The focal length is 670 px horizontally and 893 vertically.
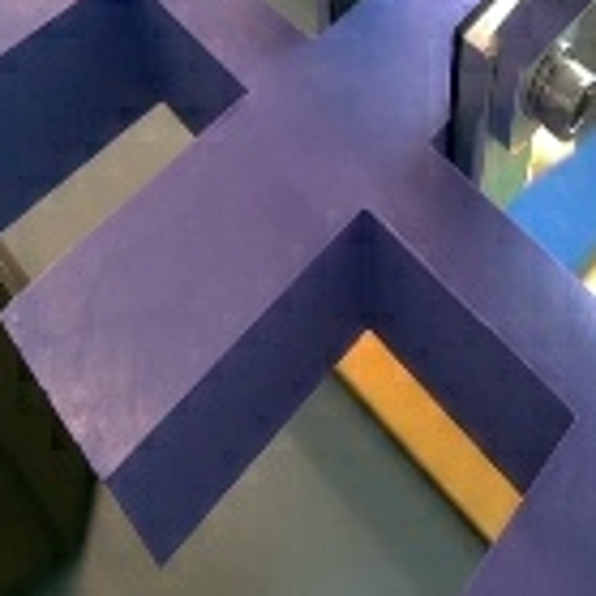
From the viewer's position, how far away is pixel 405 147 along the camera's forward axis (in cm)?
11.7

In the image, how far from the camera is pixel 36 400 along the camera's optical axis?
19.5 centimetres

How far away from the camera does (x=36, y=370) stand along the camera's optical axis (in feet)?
0.344

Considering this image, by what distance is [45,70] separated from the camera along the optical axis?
14.8 centimetres

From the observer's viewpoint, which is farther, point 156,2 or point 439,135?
point 156,2

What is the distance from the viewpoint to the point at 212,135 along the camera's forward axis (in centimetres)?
12.3

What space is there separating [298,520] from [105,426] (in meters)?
0.150

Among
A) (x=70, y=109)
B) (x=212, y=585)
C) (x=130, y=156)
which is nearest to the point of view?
(x=70, y=109)

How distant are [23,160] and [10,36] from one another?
2.1 cm

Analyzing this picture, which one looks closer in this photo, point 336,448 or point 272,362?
point 272,362

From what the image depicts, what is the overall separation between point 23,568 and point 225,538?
6.1cm

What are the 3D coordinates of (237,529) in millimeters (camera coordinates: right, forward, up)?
(-20, 231, -59)

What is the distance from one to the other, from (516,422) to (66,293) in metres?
0.074

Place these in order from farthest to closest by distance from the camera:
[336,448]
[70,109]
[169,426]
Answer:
1. [336,448]
2. [70,109]
3. [169,426]

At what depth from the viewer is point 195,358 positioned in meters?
0.103

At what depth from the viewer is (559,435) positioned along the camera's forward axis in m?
0.098

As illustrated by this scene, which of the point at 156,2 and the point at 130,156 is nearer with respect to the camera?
the point at 156,2

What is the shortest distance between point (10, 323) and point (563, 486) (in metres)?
0.084

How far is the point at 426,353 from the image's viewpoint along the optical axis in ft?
0.391

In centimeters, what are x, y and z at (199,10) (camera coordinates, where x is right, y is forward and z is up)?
(-2.0, 13.9, 4.4)

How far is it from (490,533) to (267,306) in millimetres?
183

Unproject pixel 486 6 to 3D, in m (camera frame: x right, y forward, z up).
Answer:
(0.031, 0.108, 0.037)

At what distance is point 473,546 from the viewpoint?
257 mm
